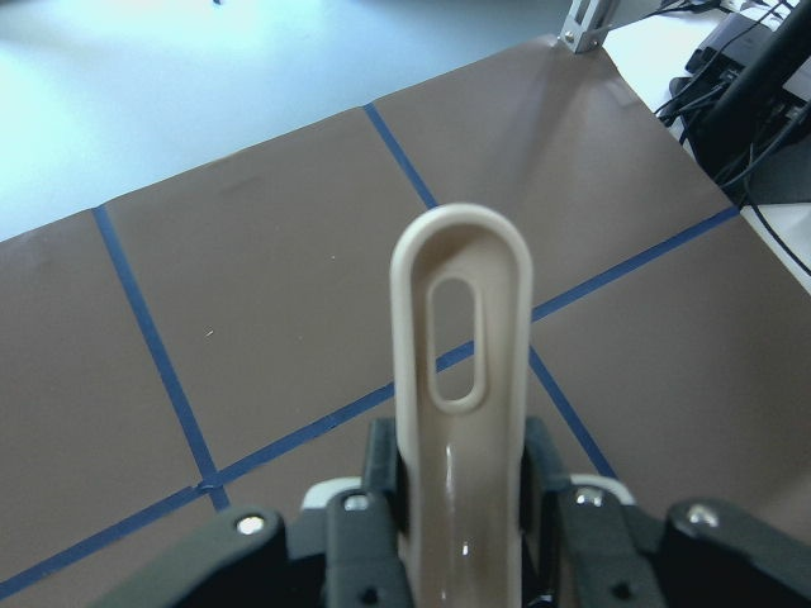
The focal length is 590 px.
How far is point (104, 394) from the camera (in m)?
0.404
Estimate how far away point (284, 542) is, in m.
0.105
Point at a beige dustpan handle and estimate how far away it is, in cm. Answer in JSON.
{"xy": [460, 446], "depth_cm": 15.3}
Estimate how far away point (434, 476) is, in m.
0.154
